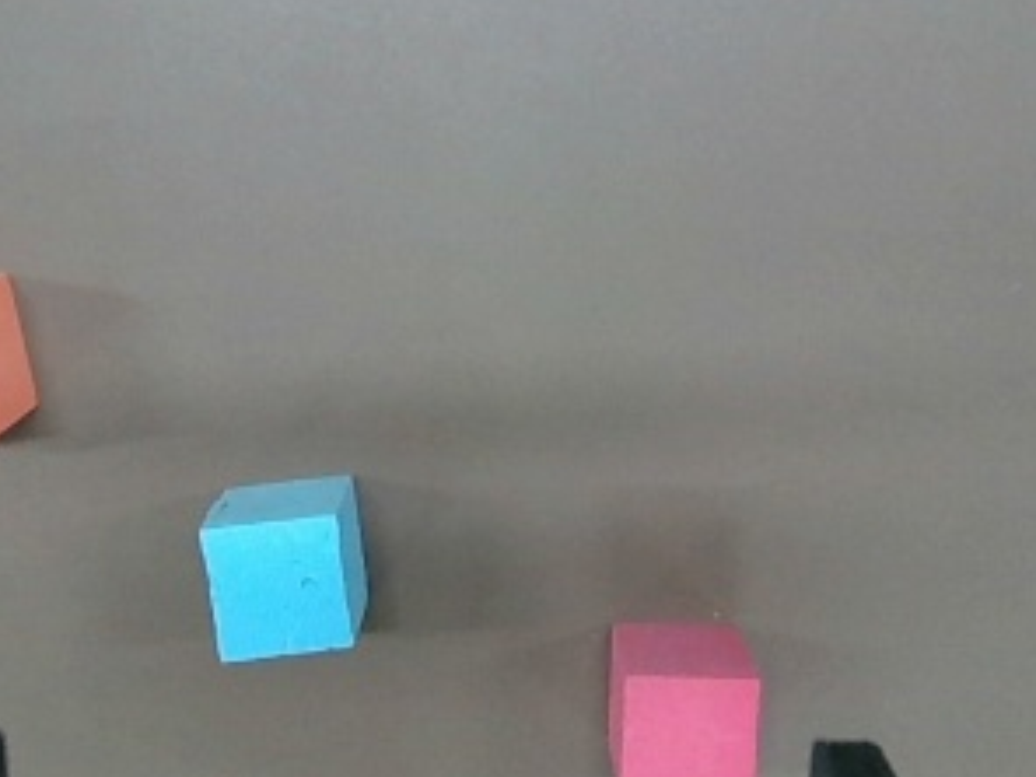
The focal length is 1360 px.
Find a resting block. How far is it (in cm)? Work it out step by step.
Pixel: (680, 680)
Edge pixels: (610, 714), (757, 714)
Span in pixels = 757 - 610 = 147 px
Actual span: about 6.3 cm
Distance = focal length * actual span / span in pixels = 1360 * 6.3 / 147 = 58.3 cm
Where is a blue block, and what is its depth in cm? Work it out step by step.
Pixel: (285, 554)
Edge pixels: (274, 483), (295, 653)
Span in pixels = sqrt((295 - 274)^2 + (653 - 483)^2) = 171 px
Actual span: about 7.4 cm
Distance = focal length * actual span / span in pixels = 1360 * 7.4 / 171 = 58.9 cm
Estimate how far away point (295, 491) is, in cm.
61.1
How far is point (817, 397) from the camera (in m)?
0.62
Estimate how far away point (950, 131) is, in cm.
61.0
